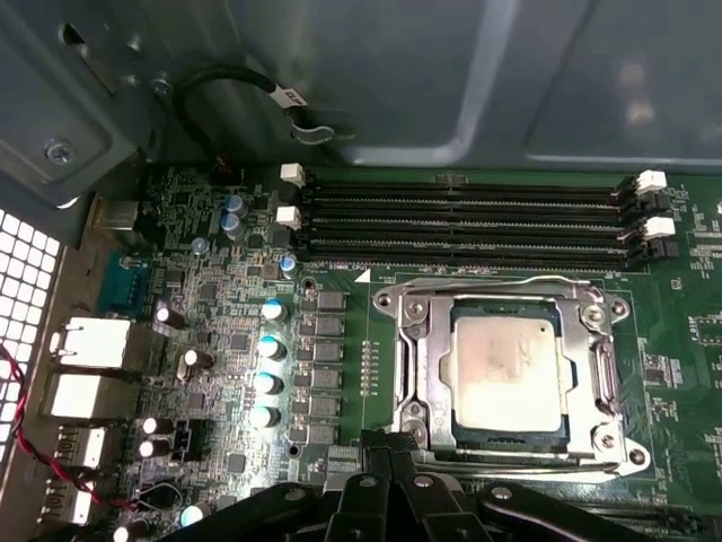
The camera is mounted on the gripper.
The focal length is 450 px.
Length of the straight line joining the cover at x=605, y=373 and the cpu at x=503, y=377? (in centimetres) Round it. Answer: approximately 4 centimetres
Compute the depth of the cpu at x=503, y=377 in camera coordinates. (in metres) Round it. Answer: approximately 0.17 metres
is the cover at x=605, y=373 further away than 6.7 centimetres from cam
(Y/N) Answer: Y
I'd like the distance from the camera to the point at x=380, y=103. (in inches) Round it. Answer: approximately 7 inches
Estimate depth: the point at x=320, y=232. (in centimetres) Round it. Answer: approximately 19 centimetres
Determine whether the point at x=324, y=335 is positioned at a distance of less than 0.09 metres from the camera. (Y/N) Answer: N
